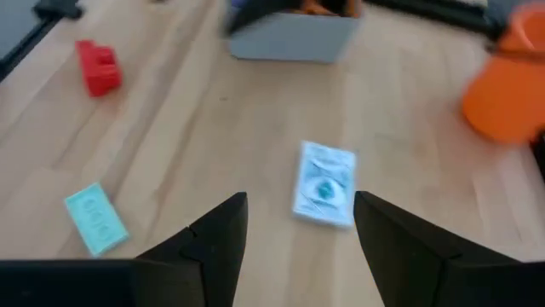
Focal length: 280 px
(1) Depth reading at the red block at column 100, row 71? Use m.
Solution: 0.320 meters
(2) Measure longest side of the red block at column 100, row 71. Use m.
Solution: 0.068 meters
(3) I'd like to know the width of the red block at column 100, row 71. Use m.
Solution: 0.041 meters
